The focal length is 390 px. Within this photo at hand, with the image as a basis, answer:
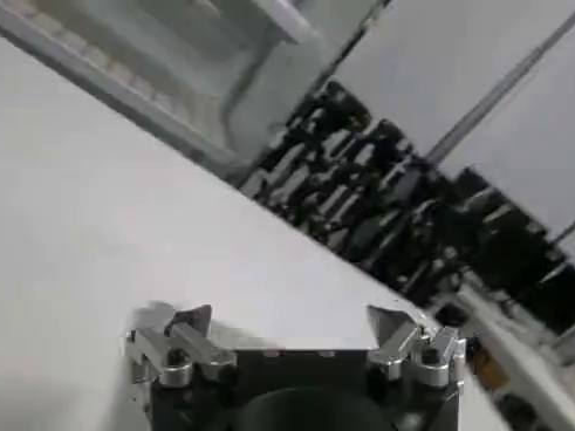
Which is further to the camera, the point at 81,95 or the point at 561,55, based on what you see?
the point at 561,55

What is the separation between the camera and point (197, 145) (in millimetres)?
979

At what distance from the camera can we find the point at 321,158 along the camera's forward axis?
3.922ft

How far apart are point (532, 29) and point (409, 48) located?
60.6 cm

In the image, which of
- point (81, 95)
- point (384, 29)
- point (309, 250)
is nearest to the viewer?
point (81, 95)

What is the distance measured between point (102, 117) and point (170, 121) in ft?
1.37

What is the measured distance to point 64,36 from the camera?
2.835 ft

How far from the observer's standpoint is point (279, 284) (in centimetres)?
52.8

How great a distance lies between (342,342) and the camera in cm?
52.6

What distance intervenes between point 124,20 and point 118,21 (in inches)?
0.68

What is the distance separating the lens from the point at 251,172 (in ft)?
3.16

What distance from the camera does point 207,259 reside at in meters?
0.45

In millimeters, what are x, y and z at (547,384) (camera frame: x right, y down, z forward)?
(882, 576, 1341)

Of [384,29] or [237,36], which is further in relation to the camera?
[384,29]

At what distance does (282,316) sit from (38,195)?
11.45 inches

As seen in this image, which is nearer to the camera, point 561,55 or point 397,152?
point 397,152

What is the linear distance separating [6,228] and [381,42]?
161.8 cm

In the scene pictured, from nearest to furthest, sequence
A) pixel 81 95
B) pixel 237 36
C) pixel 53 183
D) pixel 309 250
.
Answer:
1. pixel 53 183
2. pixel 81 95
3. pixel 309 250
4. pixel 237 36

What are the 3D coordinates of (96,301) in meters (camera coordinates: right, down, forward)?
(-0.148, 0.067, 0.290)

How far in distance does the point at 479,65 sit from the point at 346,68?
2.170 feet

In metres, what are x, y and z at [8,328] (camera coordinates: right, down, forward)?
(-0.172, 0.070, 0.227)

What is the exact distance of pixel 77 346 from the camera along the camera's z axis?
25.1cm

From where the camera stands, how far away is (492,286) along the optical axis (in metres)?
1.74
